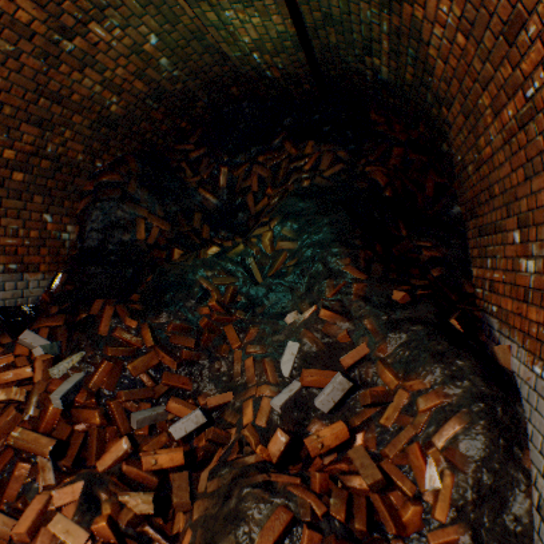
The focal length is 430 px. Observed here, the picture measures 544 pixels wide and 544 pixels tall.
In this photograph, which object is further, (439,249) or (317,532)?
(439,249)

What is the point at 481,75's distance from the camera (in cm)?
299

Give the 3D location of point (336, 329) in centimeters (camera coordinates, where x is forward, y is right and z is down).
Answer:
(359, 52, 50)

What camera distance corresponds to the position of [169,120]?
19.0ft

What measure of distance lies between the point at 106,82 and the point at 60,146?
81 cm

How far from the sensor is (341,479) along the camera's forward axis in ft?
9.01

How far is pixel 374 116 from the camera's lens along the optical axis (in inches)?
226

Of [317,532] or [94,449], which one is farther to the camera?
[94,449]

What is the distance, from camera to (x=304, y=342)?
3593 millimetres

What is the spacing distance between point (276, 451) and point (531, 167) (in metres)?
2.41

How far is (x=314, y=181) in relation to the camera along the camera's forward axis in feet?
17.4

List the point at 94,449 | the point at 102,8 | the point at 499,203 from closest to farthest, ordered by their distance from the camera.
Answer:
the point at 94,449, the point at 499,203, the point at 102,8

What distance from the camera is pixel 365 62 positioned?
4.62m

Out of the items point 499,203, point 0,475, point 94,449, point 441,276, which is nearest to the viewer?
point 0,475

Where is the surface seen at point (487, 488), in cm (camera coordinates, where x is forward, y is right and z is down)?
(229, 116, 119)

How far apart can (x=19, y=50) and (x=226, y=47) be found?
1.93m

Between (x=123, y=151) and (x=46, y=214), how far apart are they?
136 cm

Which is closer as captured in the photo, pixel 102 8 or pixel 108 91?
pixel 102 8

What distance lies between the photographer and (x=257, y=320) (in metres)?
4.03

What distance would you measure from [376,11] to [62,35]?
254cm

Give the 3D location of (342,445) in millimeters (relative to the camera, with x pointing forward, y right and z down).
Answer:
(3203, 536, 1355)

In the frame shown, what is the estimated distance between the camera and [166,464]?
3.07 m

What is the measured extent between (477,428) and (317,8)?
355cm
